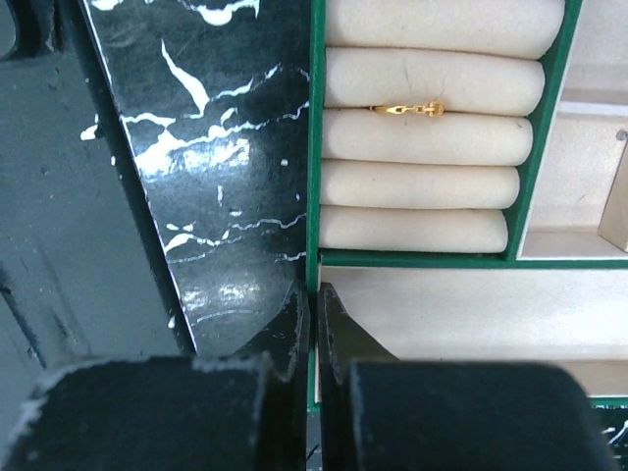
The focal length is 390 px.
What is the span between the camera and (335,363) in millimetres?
73

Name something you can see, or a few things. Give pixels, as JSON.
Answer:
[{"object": "gold ring", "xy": [407, 109]}]

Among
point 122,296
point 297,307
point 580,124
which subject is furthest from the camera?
point 122,296

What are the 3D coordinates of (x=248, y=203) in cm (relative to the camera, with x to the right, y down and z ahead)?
(-2.6, -1.3, 14.3)

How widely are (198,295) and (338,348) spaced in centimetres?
9.4

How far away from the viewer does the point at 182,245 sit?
0.490ft

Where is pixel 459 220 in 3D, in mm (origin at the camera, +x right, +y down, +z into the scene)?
(49, -7, 134)

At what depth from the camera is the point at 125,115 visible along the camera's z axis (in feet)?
0.42

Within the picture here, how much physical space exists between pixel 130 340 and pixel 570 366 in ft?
0.65

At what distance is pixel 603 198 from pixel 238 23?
0.14 metres

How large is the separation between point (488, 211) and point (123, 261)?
139mm

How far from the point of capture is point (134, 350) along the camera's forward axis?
169 mm

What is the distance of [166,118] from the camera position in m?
0.13

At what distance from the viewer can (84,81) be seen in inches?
4.81

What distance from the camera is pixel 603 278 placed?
0.15m

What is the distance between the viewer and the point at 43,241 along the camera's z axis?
0.472 ft

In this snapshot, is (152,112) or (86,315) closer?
(152,112)
